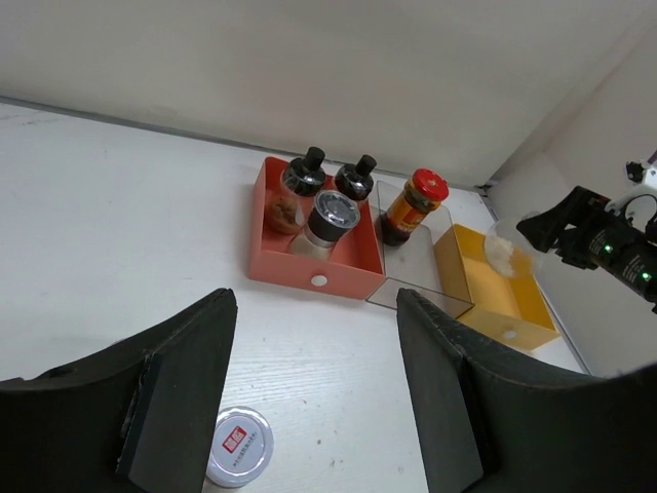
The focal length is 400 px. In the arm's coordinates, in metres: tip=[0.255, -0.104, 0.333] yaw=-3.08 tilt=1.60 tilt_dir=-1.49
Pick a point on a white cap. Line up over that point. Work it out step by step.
White cap: at (242, 442)
Where the gripper would land: (180, 478)
Gap right in the picture ≈ 0.033 m
Gap up in the picture ≈ 0.012 m
Picture right, in the arm's axes = (cos(yaw), sin(yaw)) = (cos(-3.08), sin(-3.08)) = (-0.998, -0.062)
Picture up, in the arm's axes = (-sin(yaw), cos(yaw)) = (0.062, -0.998)
Move = gap right · picture right + gap up · picture up = 0.033 · (-0.998, -0.062) + 0.012 · (0.062, -0.998) = (-0.032, -0.014) m
New position = tip + move = (0.255, -0.104) + (-0.032, -0.014) = (0.223, -0.118) m
Length of the move = √((-0.032)² + (-0.014)²) = 0.035 m
Lined up before moving (within 0.02 m)? 0.035 ≥ 0.02, so no
